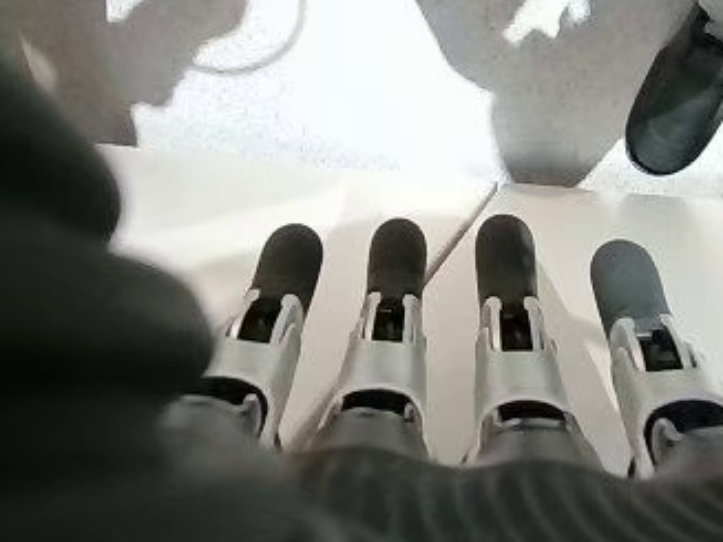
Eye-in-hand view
Operator: Please report the distance between the lens and the surface at (x=147, y=71).
Robot: 57.2 cm
Operator: Distance of the surface at (x=598, y=54) from the lens?
Robot: 47.1 cm
Operator: Tell which is farther away: the surface at (x=63, y=74) or the surface at (x=396, y=63).
Robot: the surface at (x=63, y=74)
Operator: Give me the depth of the surface at (x=697, y=111).
Robot: 44.1 cm
Operator: Where along the depth axis is the surface at (x=531, y=16), counting from the camera?
Robot: 47.8 cm
Operator: depth from camera for the surface at (x=286, y=45)
Robot: 53.3 cm
Operator: Now find how far the surface at (x=63, y=74) is from the surface at (x=286, y=45).
Robot: 21.3 cm
